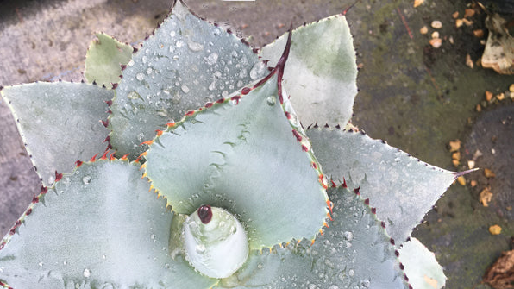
Measured in 3D, the distance from the central leaf bud near 215,241 to the gray-green leaf near 99,255 is 6 cm.
The distance separating the surface at 208,246 and the surface at 337,280 is roughly 7 cm.
The estimated depth of the central leaf bud near 215,241 from the camera is 31 cm.
